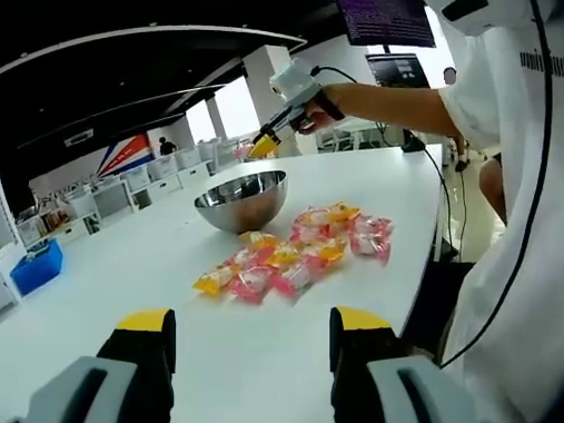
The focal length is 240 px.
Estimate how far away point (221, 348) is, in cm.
20.8
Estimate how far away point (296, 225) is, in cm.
40.1
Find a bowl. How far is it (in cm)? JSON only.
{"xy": [240, 205], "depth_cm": 39.2}
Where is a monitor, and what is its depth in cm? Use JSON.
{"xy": [384, 25], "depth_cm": 68.8}
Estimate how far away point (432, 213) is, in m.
0.304
